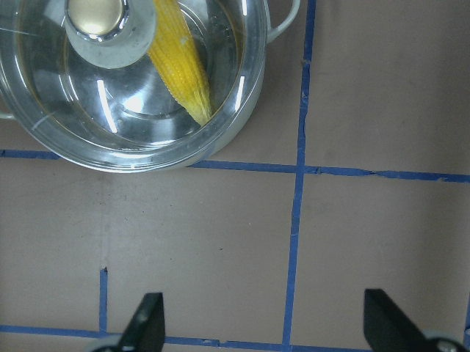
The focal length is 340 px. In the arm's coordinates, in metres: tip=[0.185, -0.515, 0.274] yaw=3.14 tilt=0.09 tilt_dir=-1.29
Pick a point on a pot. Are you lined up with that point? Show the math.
Pot: at (242, 111)
Where the gripper would land: (252, 215)
Offset right in the image ≈ -0.008 m
Offset up in the image ≈ 0.111 m
Image right, in the arm's axes = (cos(yaw), sin(yaw)) = (cos(3.14), sin(3.14)) = (-1.000, 0.002)
Image up, in the arm's axes = (-sin(yaw), cos(yaw)) = (-0.002, -1.000)
Move = offset right × image right + offset up × image up = -0.008 × (-1.000, 0.002) + 0.111 × (-0.002, -1.000) = (0.008, -0.111) m
Goal = tip + move = (0.185, -0.515) + (0.008, -0.111) = (0.193, -0.626) m
Length of the move = √(0.008² + (-0.111)²) = 0.111 m
Lined up (within 0.02 m)? 0.111 ≥ 0.02, so no
